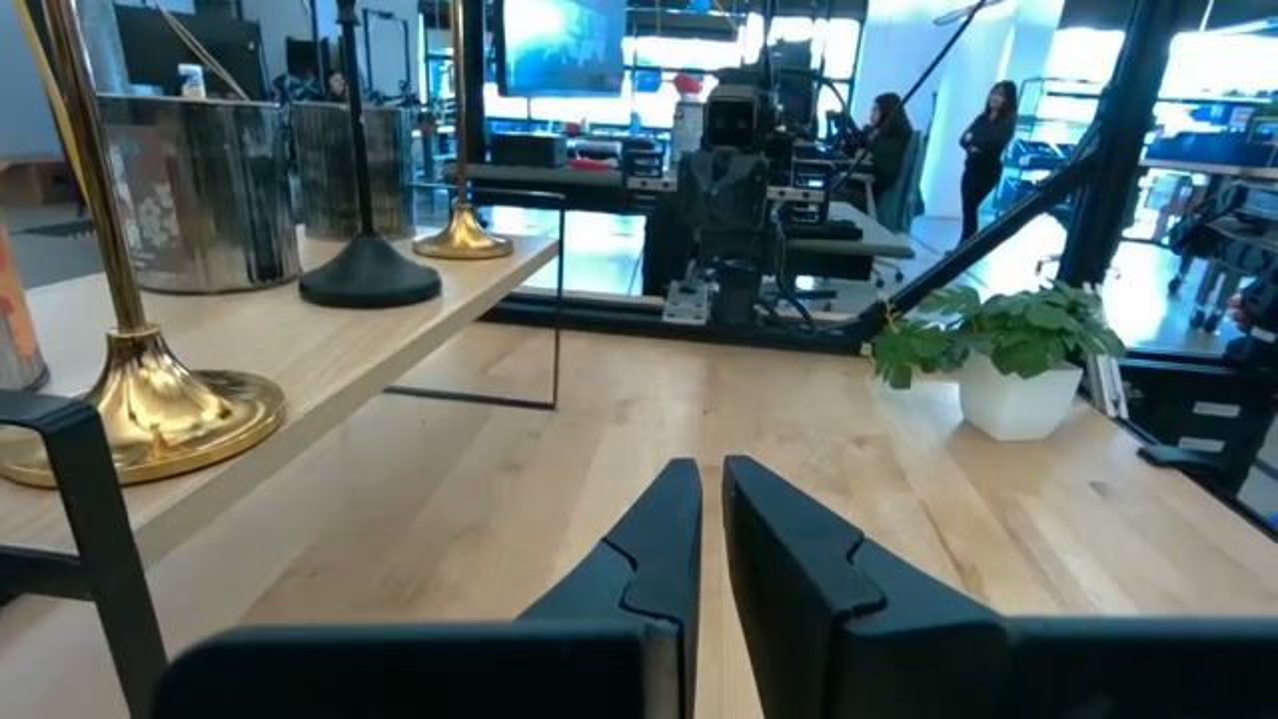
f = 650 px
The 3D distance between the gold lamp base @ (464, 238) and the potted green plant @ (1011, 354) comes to 42 centimetres.
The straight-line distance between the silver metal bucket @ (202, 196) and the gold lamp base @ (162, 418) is 18 centimetres.
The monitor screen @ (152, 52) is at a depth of 359 centimetres.
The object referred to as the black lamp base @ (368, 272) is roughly 6 centimetres long.
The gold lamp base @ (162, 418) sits 17 centimetres from the camera.
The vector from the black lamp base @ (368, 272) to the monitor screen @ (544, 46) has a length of 91 centimetres.
